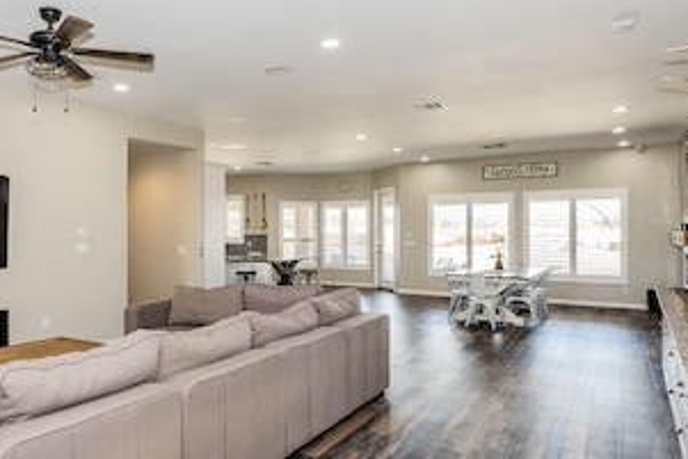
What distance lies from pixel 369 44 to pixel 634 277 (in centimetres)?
819

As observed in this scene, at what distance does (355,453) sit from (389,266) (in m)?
9.59

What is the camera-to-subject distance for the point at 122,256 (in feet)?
21.1

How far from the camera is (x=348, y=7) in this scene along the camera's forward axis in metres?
3.72

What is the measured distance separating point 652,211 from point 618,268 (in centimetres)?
105

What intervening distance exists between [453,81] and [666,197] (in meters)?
6.61

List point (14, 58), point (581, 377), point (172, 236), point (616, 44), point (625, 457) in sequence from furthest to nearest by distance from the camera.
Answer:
point (172, 236), point (581, 377), point (616, 44), point (625, 457), point (14, 58)

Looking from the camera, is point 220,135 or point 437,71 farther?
point 220,135

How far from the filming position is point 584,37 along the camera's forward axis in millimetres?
4673

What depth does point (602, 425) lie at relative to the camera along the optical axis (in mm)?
4604

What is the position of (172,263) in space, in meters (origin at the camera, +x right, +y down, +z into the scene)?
(-2.31, 0.46, 7.61)

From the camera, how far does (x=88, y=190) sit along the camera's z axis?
19.4 ft

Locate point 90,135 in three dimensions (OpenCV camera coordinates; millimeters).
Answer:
(-2739, -1013, 5929)

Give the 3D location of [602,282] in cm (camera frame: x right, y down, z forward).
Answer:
(412, 86, 1125)

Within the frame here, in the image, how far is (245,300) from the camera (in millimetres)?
5503

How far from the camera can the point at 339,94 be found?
609 centimetres

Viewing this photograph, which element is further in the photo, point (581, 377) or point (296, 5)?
point (581, 377)

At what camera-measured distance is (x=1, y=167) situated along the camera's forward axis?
4.89 metres

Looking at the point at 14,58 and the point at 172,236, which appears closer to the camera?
the point at 14,58

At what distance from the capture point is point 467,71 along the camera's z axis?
17.8 ft

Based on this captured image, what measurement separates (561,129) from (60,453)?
26.7 ft

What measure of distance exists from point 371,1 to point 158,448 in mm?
2757

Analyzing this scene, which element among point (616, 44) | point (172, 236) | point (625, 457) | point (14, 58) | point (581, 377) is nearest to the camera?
point (14, 58)
